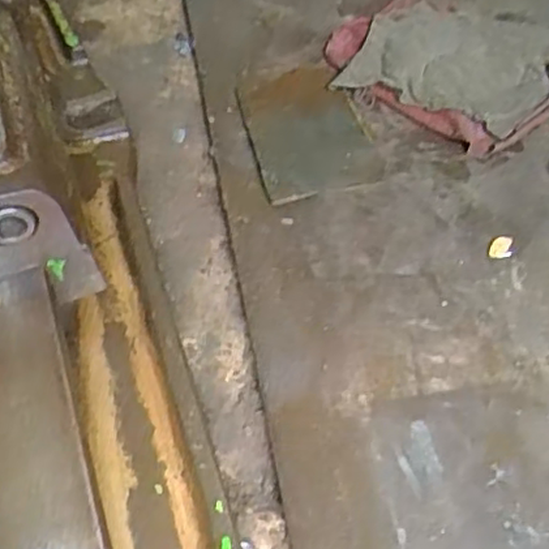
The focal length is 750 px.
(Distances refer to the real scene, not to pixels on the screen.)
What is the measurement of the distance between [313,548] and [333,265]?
0.151 metres

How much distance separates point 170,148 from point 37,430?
26.0 cm

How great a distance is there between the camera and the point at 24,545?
257 millimetres

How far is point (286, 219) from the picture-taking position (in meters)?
0.433

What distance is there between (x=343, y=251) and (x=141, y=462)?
6.25 inches

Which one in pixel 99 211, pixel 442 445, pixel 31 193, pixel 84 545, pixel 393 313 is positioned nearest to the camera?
pixel 84 545

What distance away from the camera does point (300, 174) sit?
0.453m

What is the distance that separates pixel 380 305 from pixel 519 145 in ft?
0.510

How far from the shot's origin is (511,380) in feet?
1.196

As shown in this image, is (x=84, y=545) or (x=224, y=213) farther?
(x=224, y=213)

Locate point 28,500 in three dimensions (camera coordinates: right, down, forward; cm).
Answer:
(-8.6, 7.9, 26.5)

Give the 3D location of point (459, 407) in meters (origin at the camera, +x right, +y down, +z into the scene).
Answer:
(0.087, 0.062, 0.355)

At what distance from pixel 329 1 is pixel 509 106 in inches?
7.01

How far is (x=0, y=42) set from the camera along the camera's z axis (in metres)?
0.378

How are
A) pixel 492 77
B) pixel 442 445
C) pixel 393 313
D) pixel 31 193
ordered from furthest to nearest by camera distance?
pixel 492 77 → pixel 393 313 → pixel 442 445 → pixel 31 193

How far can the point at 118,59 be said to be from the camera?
57.6cm

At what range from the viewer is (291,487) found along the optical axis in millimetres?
334

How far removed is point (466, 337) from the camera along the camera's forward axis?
0.379 meters

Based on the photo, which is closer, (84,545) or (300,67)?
(84,545)

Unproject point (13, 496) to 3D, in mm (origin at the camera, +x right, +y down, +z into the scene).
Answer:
(-91, 78, 266)

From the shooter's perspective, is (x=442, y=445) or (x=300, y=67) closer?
(x=442, y=445)

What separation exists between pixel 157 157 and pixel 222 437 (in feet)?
0.681

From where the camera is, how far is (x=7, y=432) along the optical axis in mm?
282
